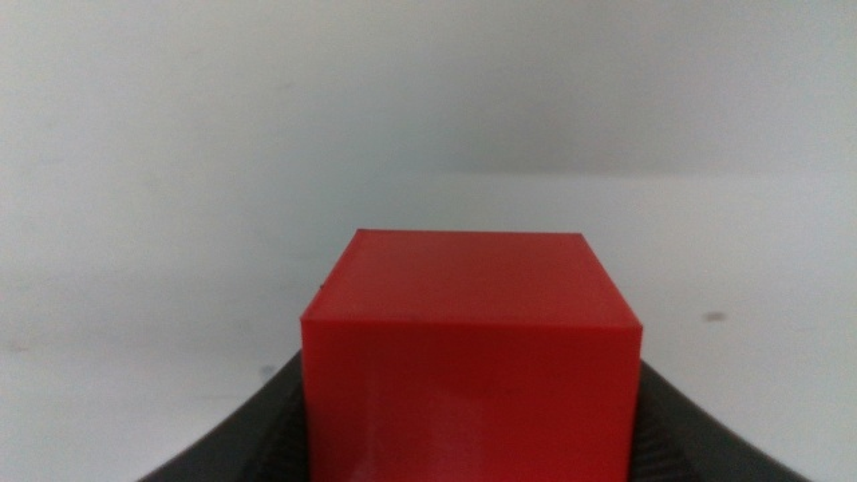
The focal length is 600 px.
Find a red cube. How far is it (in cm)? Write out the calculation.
Position in the image: (472, 328)
Opposite edges: (303, 356), (639, 356)
Size in pixels = 639 - 303 = 336 px
Physical size ≈ 5.3 cm
Depth = focal length · physical size / size in pixels = 600 · 5.3 / 336 = 9.5 cm
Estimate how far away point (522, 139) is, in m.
0.187
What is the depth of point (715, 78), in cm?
17.7
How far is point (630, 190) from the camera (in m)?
0.188
